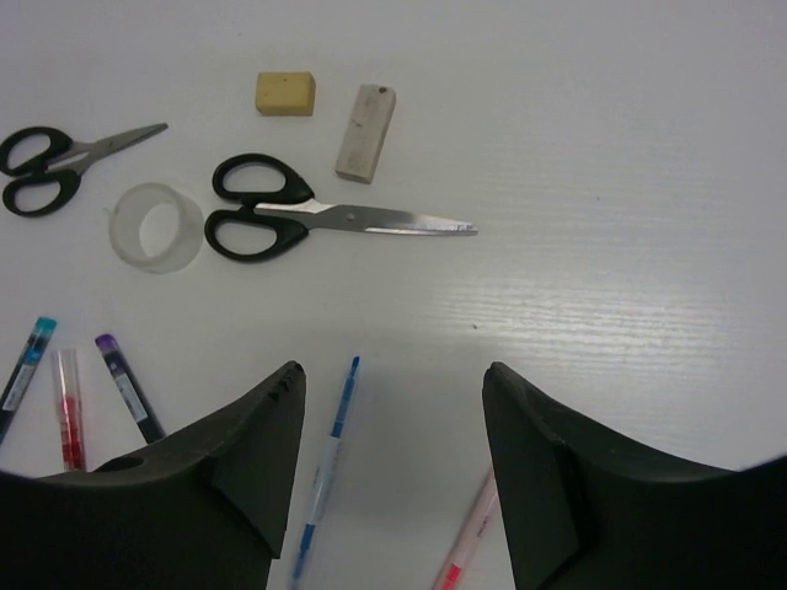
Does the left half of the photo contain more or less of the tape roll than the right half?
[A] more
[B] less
A

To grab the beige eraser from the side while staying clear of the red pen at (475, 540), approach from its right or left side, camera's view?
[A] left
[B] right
A

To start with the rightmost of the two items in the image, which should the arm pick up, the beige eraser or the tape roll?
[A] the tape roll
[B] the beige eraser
B

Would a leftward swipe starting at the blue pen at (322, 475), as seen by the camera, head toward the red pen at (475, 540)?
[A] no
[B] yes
A

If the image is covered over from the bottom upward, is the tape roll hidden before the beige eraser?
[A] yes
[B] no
A

